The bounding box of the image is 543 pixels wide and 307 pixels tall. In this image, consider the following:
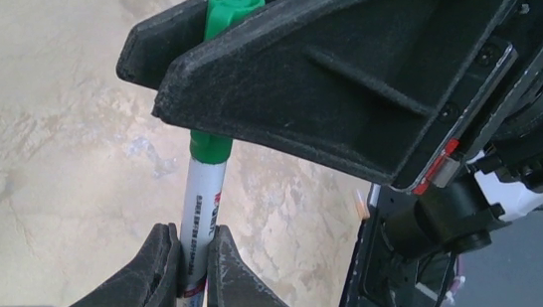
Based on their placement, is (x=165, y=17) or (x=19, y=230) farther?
(x=19, y=230)

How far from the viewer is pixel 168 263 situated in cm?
10.0

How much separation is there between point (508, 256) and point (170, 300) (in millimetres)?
714

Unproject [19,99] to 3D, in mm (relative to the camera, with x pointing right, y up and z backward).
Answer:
(-253, 54, -402)

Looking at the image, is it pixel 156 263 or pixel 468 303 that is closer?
pixel 156 263

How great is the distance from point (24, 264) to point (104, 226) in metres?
0.077

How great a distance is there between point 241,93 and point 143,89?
0.426 meters

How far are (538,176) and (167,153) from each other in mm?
338

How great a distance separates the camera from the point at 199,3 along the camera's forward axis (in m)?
0.097

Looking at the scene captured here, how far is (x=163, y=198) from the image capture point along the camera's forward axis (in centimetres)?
43.4

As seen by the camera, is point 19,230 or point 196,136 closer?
point 196,136

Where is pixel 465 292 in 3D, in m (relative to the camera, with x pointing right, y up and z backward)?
(0.252, -0.183, -0.591)

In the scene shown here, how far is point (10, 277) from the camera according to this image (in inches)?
12.73

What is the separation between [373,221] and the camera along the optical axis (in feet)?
1.863

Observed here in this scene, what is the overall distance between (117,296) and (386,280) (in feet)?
1.596

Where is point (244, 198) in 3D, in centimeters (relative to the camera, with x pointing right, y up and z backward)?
(-3.3, -5.1, -48.8)

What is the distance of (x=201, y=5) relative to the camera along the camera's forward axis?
9.7cm

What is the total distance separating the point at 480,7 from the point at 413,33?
0.056 ft

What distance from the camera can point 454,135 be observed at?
130 millimetres

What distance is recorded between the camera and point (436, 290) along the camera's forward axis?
1.831 feet

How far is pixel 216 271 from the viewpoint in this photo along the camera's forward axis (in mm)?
97

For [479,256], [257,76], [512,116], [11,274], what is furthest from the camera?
[479,256]

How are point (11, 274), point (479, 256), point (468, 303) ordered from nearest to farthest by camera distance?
point (11, 274)
point (468, 303)
point (479, 256)
